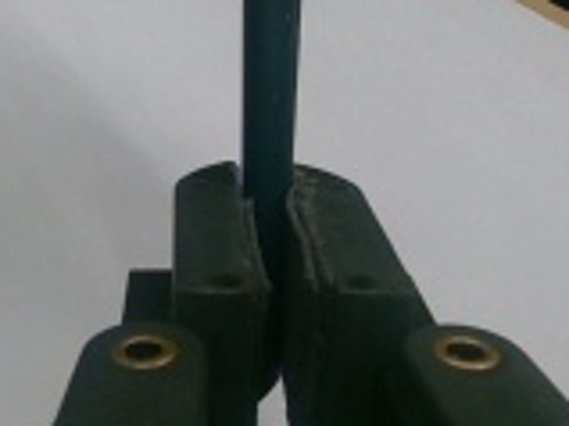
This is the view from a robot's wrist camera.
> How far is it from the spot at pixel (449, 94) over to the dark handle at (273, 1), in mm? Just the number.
277
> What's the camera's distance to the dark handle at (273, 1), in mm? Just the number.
80
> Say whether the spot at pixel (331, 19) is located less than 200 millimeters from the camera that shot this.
No
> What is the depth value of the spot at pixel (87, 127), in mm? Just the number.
253
